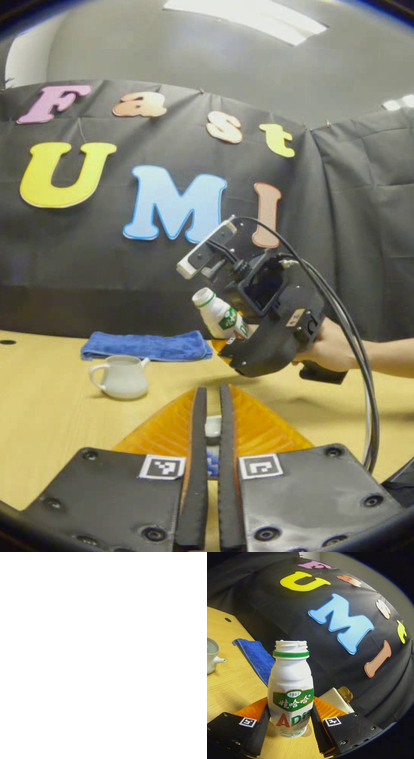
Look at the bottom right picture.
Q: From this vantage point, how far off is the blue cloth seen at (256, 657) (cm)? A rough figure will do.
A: 36 centimeters or so.
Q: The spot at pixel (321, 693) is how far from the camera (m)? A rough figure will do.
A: Depth: 0.50 meters.
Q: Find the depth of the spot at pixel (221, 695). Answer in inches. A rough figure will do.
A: The spot at pixel (221, 695) sits about 5 inches away.
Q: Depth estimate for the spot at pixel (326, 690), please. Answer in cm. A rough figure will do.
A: Estimated at 50 centimeters.
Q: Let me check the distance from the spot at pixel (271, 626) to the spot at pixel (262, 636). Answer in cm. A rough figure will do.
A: approx 9 centimeters
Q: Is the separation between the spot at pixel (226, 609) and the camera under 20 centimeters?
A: nope
